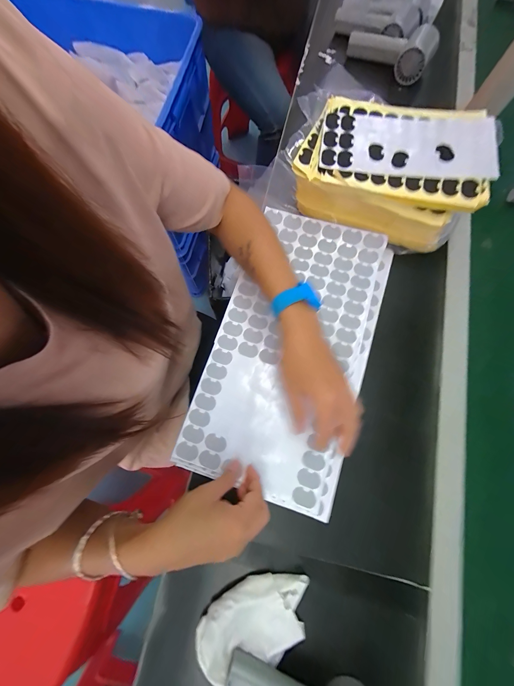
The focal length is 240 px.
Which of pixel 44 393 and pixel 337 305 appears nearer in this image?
pixel 44 393

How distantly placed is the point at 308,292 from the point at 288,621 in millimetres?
371

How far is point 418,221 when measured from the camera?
0.330 meters

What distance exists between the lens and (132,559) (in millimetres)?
224

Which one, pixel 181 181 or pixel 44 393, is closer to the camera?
pixel 44 393

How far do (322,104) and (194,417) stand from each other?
512mm

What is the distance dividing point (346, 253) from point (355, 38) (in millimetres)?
480

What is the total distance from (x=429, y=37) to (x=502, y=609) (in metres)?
0.875

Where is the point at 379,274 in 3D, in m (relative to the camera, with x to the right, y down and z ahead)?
(0.191, -0.106, 0.375)

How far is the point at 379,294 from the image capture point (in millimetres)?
367

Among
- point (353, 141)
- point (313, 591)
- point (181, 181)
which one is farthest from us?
point (353, 141)

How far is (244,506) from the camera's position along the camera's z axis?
255mm

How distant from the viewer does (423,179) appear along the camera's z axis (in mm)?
312

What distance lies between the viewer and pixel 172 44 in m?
0.693

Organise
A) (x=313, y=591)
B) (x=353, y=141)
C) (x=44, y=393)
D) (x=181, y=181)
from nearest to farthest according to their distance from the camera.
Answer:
(x=44, y=393)
(x=181, y=181)
(x=313, y=591)
(x=353, y=141)

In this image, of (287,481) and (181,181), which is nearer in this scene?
(181,181)

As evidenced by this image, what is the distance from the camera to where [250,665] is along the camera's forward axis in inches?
10.16

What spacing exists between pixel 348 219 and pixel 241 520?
16.78 inches

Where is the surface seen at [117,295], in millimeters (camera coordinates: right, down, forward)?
(-120, -40, 207)

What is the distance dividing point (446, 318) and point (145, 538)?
0.457 meters

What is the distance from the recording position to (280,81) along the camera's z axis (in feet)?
2.692

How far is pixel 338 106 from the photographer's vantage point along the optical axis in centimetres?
35.6

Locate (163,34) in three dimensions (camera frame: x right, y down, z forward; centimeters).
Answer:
(-26.4, -87.2, 68.3)
